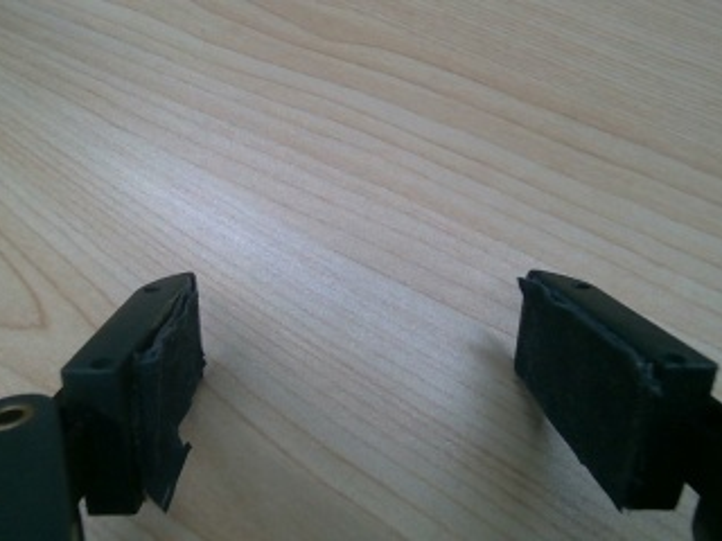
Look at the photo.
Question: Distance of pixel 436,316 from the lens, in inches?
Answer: roughly 4.6 inches

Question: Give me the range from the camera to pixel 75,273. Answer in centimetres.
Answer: roughly 11.5 centimetres

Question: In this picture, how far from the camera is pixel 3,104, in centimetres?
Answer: roughly 14.0 centimetres

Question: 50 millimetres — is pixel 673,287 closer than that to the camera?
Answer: no

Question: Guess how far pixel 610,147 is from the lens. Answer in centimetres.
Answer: roughly 14.8 centimetres

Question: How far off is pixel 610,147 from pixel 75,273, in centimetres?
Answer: roughly 15.0 centimetres

